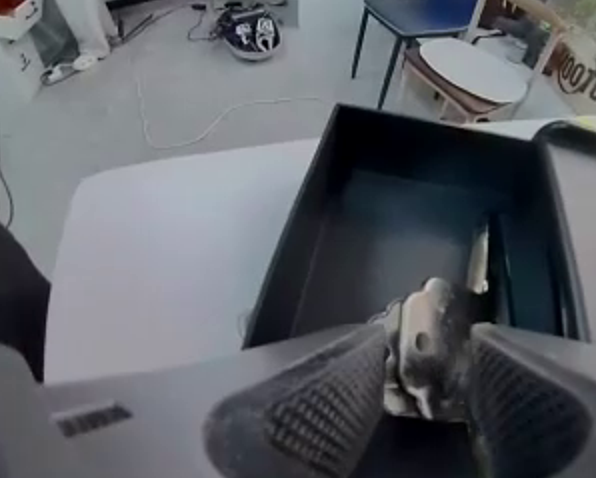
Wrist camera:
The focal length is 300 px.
Question: Out of pixel x=187, y=169 and pixel x=555, y=135, which is closer in?
Answer: pixel x=555, y=135

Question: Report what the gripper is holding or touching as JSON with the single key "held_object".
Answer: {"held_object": "shiny silver metallic object"}

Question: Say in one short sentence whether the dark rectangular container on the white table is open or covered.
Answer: The dark container is open at the top.

Question: Camera distance of the box @ x=375, y=207, in centimetres?
Answer: 18.8 centimeters

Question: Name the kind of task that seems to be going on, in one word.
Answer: Sorting

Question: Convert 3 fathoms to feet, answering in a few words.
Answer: 18 feet

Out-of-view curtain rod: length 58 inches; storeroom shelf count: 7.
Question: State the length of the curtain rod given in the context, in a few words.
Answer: 58 inches

Question: Of pixel x=175, y=17 and pixel x=191, y=323, which has the smaller depth?
Answer: pixel x=191, y=323

